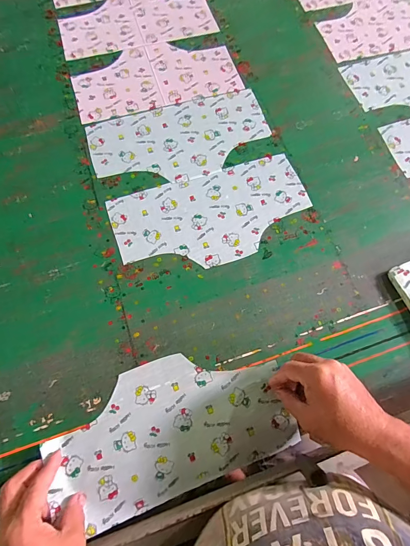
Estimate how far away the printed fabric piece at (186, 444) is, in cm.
45.2
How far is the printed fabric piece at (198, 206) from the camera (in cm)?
55.3
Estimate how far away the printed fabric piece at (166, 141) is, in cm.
60.9
